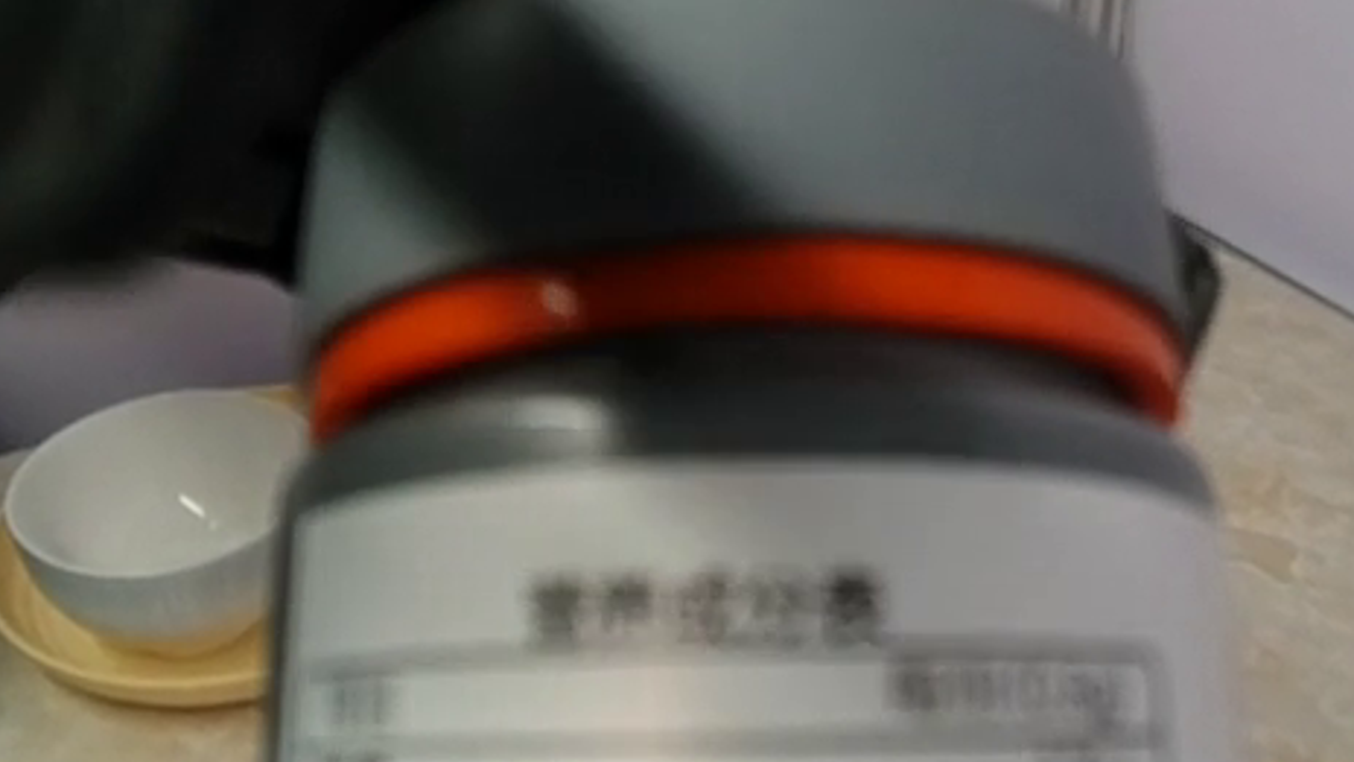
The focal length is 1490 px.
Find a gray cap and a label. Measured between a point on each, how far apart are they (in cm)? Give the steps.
Gray cap: pixel (687, 91), depth: about 6.4 cm
Label: pixel (608, 705), depth: about 5.4 cm
Difference across the image: about 2.4 cm
Depth difference = 6.4 - 5.4 = 1.0 cm
Total distance = sqrt(difference across the image^2 + depth difference^2) = sqrt(2.4^2 + 1.0^2) = 2.6 cm
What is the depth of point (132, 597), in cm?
47.3
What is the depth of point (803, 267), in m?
0.062
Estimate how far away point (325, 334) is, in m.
0.073
